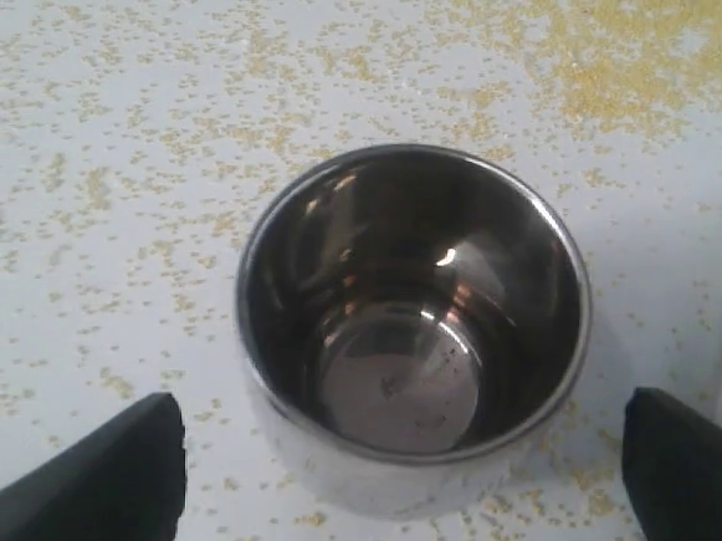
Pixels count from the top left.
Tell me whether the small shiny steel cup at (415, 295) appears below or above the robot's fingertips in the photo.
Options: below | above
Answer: above
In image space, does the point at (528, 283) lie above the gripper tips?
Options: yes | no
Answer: yes
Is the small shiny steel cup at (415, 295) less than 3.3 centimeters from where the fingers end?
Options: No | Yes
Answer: No
